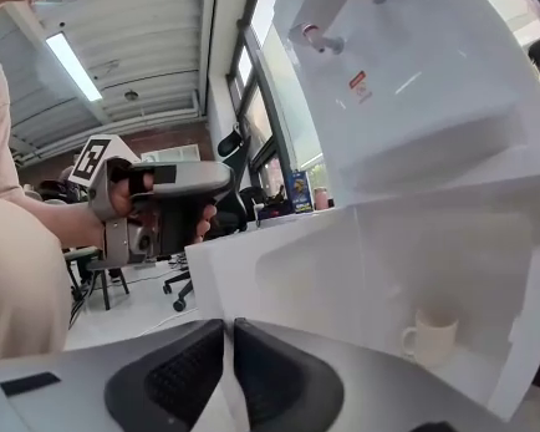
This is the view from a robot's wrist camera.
depth of pixel (220,69) (centimetres)	228.2
range pixel (112,137) to pixel (103,81) (centimetres)	334.2
distance to pixel (156,315) minus distance to pixel (112,137) (centimetres)	69.8
